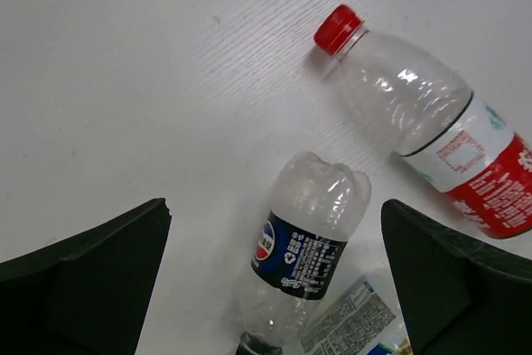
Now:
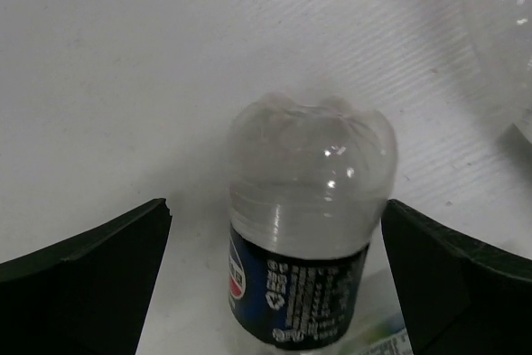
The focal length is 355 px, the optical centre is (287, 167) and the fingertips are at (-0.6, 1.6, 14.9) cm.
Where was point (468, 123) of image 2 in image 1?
[367, 151]
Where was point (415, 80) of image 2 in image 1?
[335, 129]
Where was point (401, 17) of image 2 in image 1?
[320, 97]
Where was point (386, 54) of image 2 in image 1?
[316, 116]
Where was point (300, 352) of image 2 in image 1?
[294, 298]
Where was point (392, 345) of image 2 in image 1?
[348, 299]
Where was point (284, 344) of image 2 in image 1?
[287, 288]
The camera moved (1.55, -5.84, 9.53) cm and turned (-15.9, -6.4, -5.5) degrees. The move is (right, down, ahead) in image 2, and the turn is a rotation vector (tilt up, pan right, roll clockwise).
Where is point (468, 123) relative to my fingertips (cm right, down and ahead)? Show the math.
Match in image 1: (367, 151)
Lens distortion: small
With the camera's turn undone = (367, 151) rotated by (15.9, 6.4, 5.5) degrees = (422, 57)
Shift in y = 57 - 123 = -66 px
Pixels from centre = 57 - 167 = -110 px
Depth = (focal length · move down - pixels from centre · move ahead) / shift = (355 · (-5.84) - (-110) · 9.53) / (-66) = (-2073.2 - (-1048.3)) / (-66) = -1024.9 / (-66) = 15.5 cm
Right of the camera = (x - centre x) · depth / focal length = (468 - 287) · 15.5 / 355 = 7.9 cm
Down from the camera = (y - centre y) · depth / focal length = (123 - 167) · 15.5 / 355 = -1.9 cm
Offset = (right, down, depth) - fingertips = (7.9, -1.9, 15.5) - (-0.6, 1.6, 14.9) = (8.5, -3.5, 0.6) cm
Is that point where the fingertips would close? no
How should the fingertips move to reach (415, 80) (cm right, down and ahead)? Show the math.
Match in image 1: (335, 129)
Lens distortion: small
With the camera's turn undone = (335, 129) rotated by (15.9, 6.4, 5.5) degrees = (390, 29)
Shift in y = 29 - 80 = -51 px
Pixels from centre = 29 - 167 = -138 px
Depth = (focal length · move down - pixels from centre · move ahead) / shift = (355 · (-5.84) - (-138) · 9.53) / (-51) = (-2073.2 - (-1315.14)) / (-51) = -758.06 / (-51) = 14.9 cm
Right of the camera = (x - centre x) · depth / focal length = (415 - 287) · 14.9 / 355 = 5.4 cm
Down from the camera = (y - centre y) · depth / focal length = (80 - 167) · 14.9 / 355 = -3.7 cm
Offset = (right, down, depth) - fingertips = (5.4, -3.7, 14.9) - (-0.6, 1.6, 14.9) = (6.0, -5.3, 0.0) cm
Is that point where the fingertips would close? no
